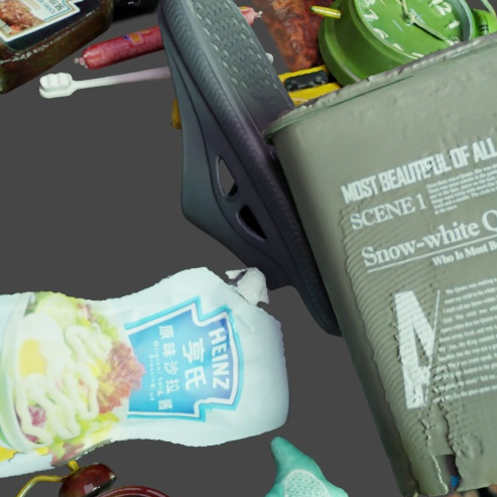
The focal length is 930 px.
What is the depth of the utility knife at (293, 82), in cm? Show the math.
Edge pixels: (171, 114), (334, 79)
True span across the view ≈ 12.6 cm
Span in pixels = √((334 - 171)² + (114 - 79)²) = 167 px
Depth = focal length × true span / span in pixels = 930 × 12.6 / 167 = 70.2 cm
